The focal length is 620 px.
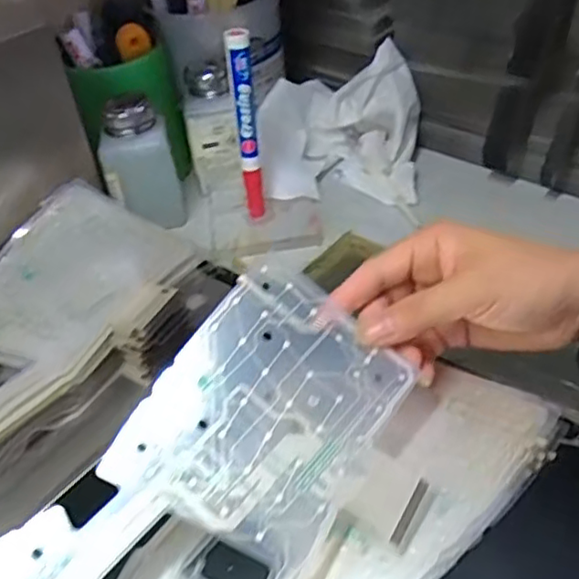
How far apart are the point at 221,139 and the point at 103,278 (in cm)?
17.2

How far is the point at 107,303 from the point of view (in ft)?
1.280

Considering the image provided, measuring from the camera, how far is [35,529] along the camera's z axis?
9.90 inches

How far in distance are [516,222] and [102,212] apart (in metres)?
0.324

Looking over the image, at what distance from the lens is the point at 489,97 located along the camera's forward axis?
1.568 feet

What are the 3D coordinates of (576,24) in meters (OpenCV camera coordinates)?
(0.178, -0.164, 0.385)

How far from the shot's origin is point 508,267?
30.5 centimetres

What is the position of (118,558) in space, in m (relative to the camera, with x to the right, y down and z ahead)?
(-0.070, 0.109, 0.252)

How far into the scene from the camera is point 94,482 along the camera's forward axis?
0.266m

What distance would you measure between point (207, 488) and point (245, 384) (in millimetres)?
50

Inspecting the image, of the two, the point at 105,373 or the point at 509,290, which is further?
the point at 105,373

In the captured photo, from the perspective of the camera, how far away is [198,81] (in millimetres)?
494

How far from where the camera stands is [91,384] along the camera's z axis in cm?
37.1

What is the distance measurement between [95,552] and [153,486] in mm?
34

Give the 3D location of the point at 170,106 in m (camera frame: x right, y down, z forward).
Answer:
(-0.100, -0.154, 0.521)

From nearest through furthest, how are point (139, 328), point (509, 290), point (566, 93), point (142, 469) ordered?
point (142, 469) → point (509, 290) → point (139, 328) → point (566, 93)

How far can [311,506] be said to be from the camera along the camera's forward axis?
27.3cm

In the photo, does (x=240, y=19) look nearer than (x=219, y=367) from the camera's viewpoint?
No

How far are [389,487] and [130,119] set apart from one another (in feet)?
1.062

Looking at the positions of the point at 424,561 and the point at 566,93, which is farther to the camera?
the point at 566,93

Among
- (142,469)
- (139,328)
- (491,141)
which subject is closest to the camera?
(142,469)

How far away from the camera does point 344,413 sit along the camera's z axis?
0.295 m

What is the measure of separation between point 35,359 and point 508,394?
268 millimetres
